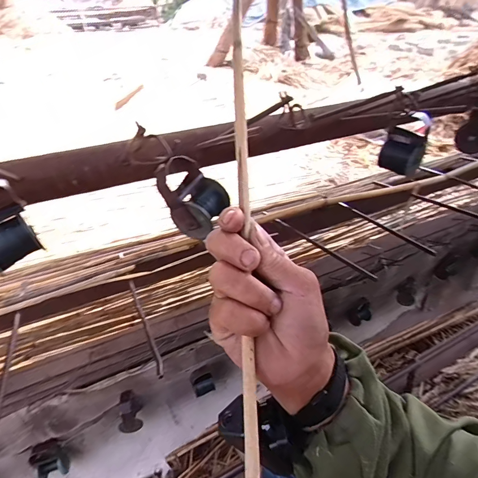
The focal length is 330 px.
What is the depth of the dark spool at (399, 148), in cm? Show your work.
Opposite edges: (411, 131), (395, 173)
True size ≈ 6.1 cm
Apparent size = √((411 - 395)² + (173 - 131)²) = 45 px
Depth = focal length × true size / apparent size = 330 × 6.1 / 45 = 44.7 cm
